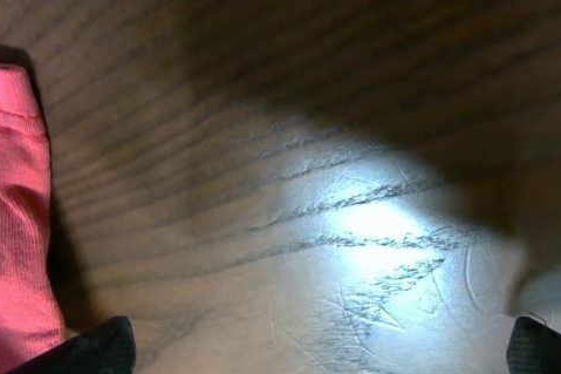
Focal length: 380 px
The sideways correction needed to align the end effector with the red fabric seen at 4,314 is 10.4 cm left.
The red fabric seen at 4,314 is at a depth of 12.3 cm.
